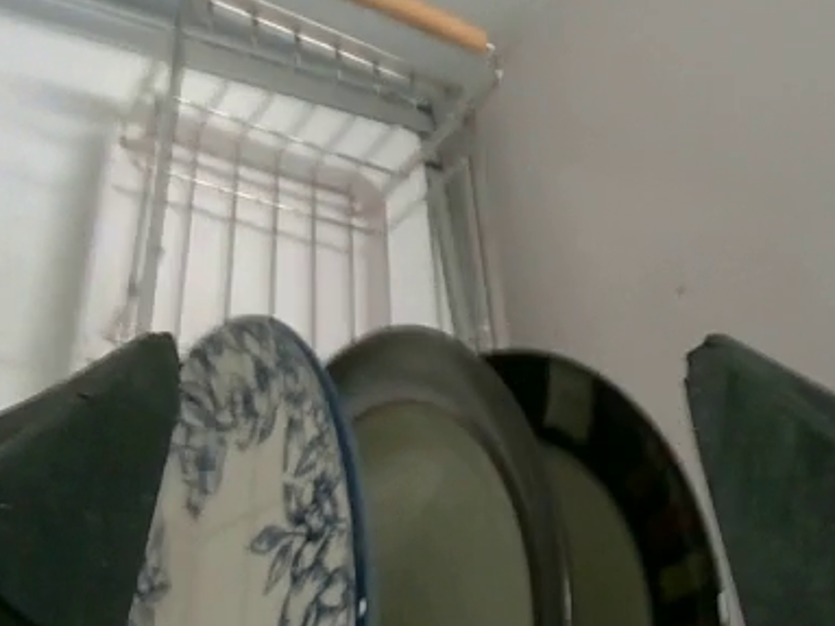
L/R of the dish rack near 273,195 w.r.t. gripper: left
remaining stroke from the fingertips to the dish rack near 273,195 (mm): 303
